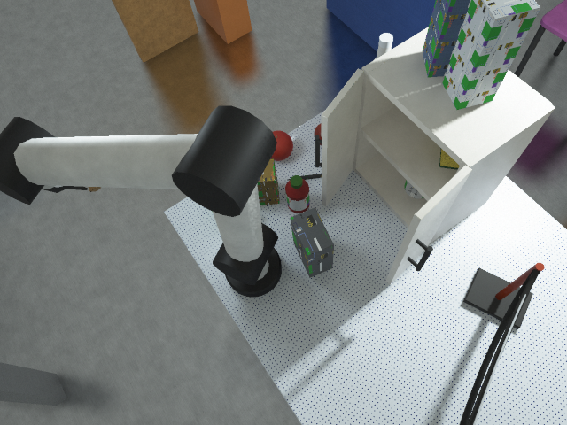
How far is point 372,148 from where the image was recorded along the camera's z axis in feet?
3.81

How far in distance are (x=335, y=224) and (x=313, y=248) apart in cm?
21.0

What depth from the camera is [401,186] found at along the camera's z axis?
1.16 m

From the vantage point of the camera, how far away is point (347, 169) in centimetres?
116.5

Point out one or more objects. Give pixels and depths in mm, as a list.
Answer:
- box (312, 242): 965 mm
- bottle (298, 195): 1092 mm

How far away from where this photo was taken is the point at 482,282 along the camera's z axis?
41.06 inches

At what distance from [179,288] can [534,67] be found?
218.9 centimetres

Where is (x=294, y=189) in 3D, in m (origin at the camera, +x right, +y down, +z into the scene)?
(0.026, -0.057, 1.085)

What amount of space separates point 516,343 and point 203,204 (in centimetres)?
78.0

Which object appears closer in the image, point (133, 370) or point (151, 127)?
point (133, 370)

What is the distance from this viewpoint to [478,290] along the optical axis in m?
1.03

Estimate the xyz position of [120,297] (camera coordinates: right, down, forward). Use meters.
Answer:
(-0.752, 0.395, 2.051)

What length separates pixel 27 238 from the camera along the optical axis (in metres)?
2.23

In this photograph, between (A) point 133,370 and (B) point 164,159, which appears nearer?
(B) point 164,159

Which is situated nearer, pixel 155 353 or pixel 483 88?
pixel 483 88

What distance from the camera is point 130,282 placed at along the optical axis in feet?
6.82

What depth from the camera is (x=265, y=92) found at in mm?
2510

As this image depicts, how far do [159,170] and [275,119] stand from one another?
72.96 inches
